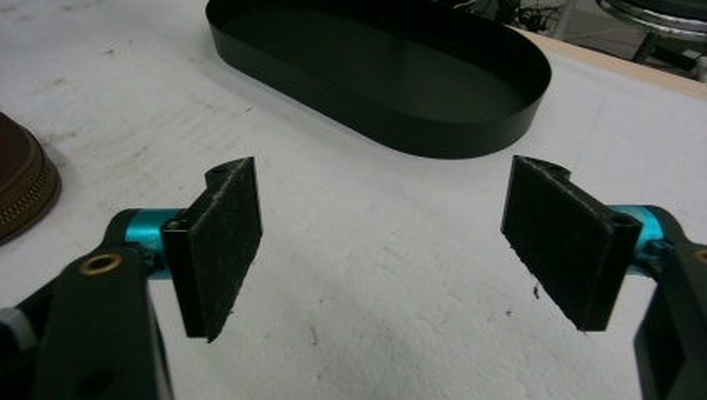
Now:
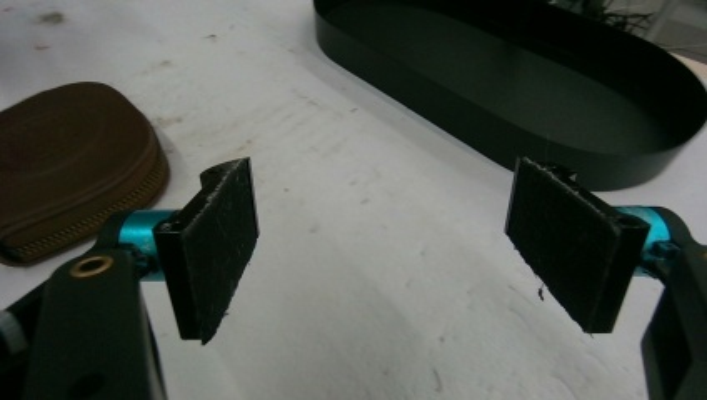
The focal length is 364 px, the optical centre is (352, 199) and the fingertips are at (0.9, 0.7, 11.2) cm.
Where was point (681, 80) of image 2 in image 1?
[534, 57]
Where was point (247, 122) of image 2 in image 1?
[144, 130]
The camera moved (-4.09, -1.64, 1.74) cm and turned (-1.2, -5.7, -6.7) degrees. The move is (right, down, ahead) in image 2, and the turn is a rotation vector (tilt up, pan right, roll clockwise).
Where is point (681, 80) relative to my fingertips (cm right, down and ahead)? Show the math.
Same point in image 1: (534, 57)
Lens distortion: small
Corrected for the turn = (534, 57) rotated by (1.2, 5.7, 6.7) degrees = (601, 65)
Disparity in x = 601 − 681 = -80 px
Pixels from centre = 601 − 352 = 249 px
Depth = (focal length × move right − pixels from centre × move ahead) ÷ disparity = (364 × (-4.09) − 249 × 1.74) ÷ (-80) = (-1488.76 − 433.26) ÷ (-80) = -1922.02 ÷ (-80) = 24.0 cm
Right of the camera = (x − centre x) × depth ÷ focal length = (681 − 352) × 24.0 ÷ 364 = 21.7 cm
Down from the camera = (y − centre y) × depth ÷ focal length = (80 − 199) × 24.0 ÷ 364 = -7.8 cm
From the fingertips = (right, down, depth) − fingertips = (21.7, -7.8, 24.0) − (0.9, 0.7, 11.2) = (20.8, -8.5, 12.8) cm
Between the fingers? no
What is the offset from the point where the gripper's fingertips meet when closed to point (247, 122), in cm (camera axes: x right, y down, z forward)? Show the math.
Same point in image 1: (144, 130)
Lens distortion: small
Corrected for the turn = (144, 130) rotated by (1.2, 5.7, 6.7) degrees = (198, 105)
Disparity in x = 198 − 247 = -49 px
Pixels from centre = 198 − 352 = -154 px
Depth = (focal length × move right − pixels from centre × move ahead) ÷ disparity = (364 × (-4.09) − (-154) × 1.74) ÷ (-49) = (-1488.76 − (-267.96)) ÷ (-49) = -1220.8 ÷ (-49) = 24.9 cm
Right of the camera = (x − centre x) × depth ÷ focal length = (247 − 352) × 24.9 ÷ 364 = -7.2 cm
Down from the camera = (y − centre y) × depth ÷ focal length = (122 − 199) × 24.9 ÷ 364 = -5.3 cm
From the fingertips = (right, down, depth) − fingertips = (-7.2, -5.3, 24.9) − (0.9, 0.7, 11.2) = (-8.1, -6.0, 13.7) cm
Between the fingers? no
